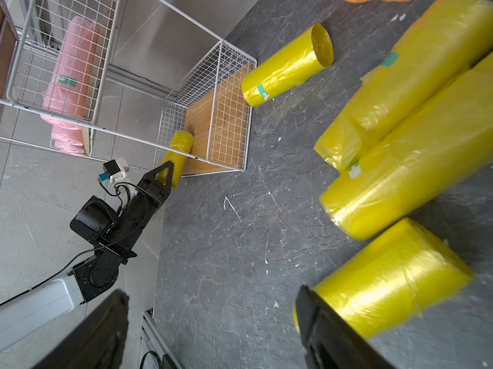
What is the two-direction offset between the gripper axis and the yellow roll at pixel (x=306, y=56) in cm?
10.6 cm to the right and 9.2 cm up
Forward distance along the gripper's pointing direction, fingertips to the yellow roll at pixel (x=306, y=56) in cm?
23.2 cm
